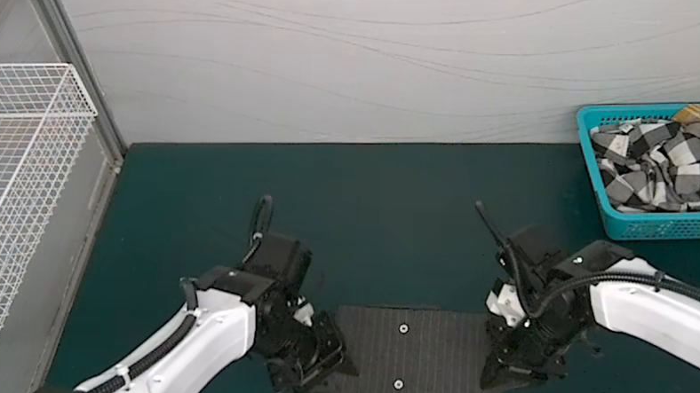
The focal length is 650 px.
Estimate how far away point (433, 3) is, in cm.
104.0
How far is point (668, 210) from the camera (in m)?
1.074
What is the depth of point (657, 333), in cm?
58.8
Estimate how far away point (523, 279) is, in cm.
73.2
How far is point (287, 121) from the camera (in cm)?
123.3
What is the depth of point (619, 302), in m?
0.611
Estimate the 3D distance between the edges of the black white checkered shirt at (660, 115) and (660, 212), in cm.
17.0
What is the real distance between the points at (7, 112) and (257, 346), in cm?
48.0
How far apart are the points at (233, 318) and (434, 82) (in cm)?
70.7
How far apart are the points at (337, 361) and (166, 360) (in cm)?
28.7
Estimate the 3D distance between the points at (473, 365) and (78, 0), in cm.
83.1
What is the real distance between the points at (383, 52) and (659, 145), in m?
0.494
